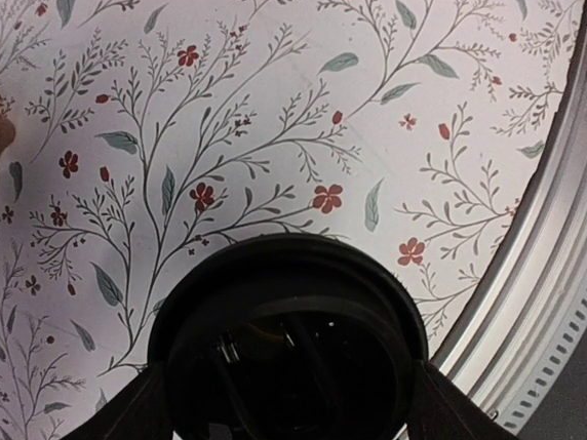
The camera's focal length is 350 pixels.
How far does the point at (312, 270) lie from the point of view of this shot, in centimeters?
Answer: 9.2
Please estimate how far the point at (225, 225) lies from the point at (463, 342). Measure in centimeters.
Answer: 18.1
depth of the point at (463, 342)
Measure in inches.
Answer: 8.5
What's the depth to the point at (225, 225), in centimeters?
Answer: 20.3
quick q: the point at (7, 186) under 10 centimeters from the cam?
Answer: No
